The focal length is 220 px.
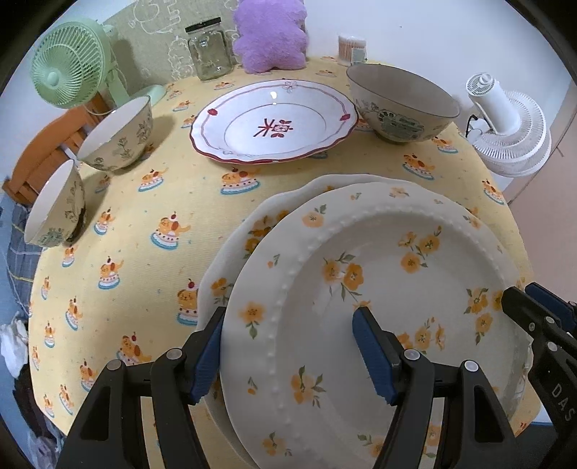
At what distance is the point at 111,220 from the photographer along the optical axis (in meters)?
0.195

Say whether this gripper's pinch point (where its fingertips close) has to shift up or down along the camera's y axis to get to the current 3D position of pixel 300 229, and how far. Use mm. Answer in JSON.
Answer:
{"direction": "up", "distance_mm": 46}

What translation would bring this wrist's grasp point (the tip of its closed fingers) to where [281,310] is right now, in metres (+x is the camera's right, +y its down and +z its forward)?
(-0.004, -0.009, -0.034)

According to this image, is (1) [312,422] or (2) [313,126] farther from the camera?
(2) [313,126]

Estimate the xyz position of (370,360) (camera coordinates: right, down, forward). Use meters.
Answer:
(0.035, 0.048, 0.085)

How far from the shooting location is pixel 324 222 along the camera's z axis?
0.373ft

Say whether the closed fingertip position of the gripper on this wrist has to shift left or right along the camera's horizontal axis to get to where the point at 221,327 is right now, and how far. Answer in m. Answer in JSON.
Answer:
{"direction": "left", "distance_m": 0.032}

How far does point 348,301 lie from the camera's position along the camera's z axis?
0.120 meters

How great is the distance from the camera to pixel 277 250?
4.26 inches

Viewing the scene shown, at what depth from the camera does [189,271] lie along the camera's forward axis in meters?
0.164

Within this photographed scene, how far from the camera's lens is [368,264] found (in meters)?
0.125

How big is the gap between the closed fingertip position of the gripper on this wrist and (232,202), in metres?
0.109

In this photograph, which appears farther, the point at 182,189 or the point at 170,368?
the point at 182,189

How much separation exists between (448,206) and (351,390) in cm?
12.9

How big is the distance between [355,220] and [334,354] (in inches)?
2.85

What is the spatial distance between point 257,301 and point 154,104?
46.9cm

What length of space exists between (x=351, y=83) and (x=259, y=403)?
9.92 inches

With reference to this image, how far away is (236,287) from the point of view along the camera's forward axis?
0.333 ft

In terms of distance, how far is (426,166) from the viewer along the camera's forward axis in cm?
19.5

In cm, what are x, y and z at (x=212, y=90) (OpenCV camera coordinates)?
(-13.8, -28.8, 29.9)

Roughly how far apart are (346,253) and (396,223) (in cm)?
3.6

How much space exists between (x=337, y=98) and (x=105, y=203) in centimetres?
31.8

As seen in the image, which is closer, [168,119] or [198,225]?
[198,225]

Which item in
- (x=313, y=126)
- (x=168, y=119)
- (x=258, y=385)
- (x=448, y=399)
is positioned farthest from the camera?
(x=168, y=119)

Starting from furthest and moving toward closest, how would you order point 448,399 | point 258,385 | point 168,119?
1. point 168,119
2. point 258,385
3. point 448,399

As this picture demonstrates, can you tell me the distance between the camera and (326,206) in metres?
0.118

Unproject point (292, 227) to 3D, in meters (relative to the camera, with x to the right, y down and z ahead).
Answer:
(0.001, -0.013, 0.114)
